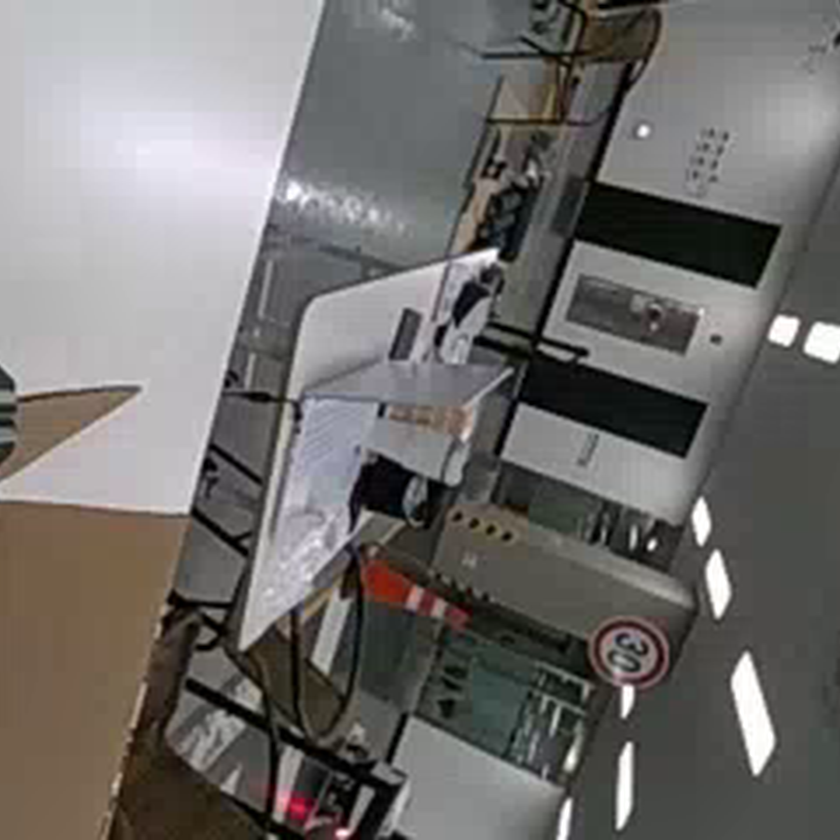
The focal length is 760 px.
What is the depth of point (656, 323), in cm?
952.6
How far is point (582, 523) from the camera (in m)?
10.301
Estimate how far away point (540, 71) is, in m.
4.922
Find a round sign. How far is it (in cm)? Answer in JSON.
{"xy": [631, 645], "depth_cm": 460.0}
